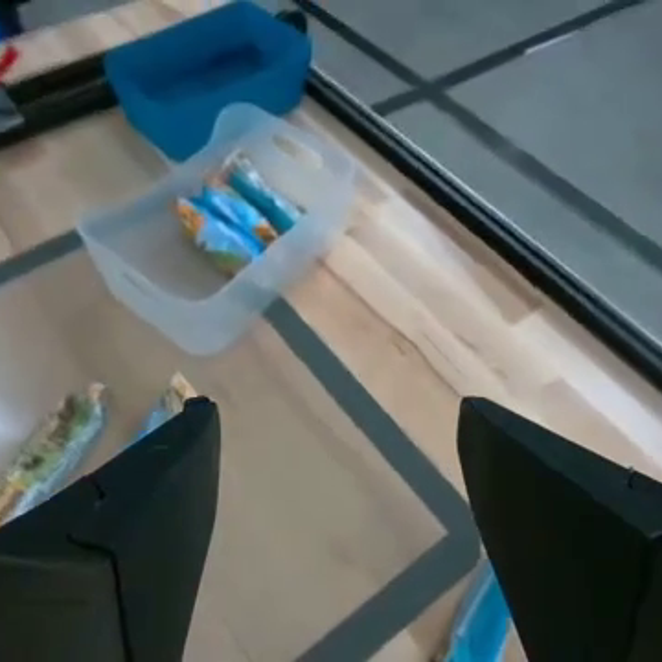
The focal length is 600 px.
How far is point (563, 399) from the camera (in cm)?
45.5
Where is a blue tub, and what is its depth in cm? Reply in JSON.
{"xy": [228, 57], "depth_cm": 68.3}
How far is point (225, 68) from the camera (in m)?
0.681
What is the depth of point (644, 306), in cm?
157.6
